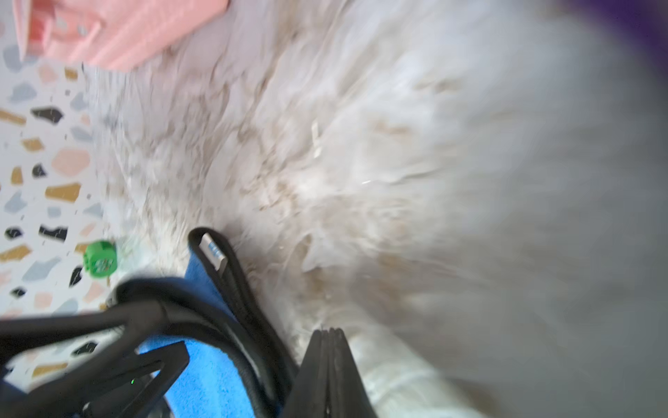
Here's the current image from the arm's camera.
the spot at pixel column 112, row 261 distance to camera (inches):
18
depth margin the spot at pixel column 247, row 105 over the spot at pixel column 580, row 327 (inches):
3
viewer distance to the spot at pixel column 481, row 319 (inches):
3
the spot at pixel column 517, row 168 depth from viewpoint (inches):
3
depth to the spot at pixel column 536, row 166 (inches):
3
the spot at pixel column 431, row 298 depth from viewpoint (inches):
4
